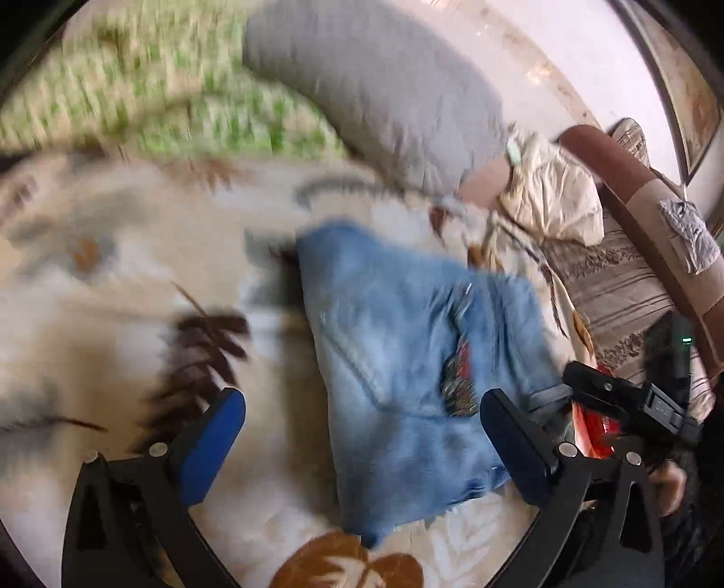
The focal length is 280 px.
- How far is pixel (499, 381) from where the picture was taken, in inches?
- 7.7 inches
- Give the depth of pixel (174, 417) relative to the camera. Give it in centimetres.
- 12.5 centimetres
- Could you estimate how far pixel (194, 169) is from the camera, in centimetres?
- 25.3 centimetres
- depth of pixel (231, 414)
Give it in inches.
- 3.8 inches
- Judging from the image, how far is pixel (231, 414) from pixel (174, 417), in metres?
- 0.067 metres
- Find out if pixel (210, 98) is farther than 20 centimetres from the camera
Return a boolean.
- true
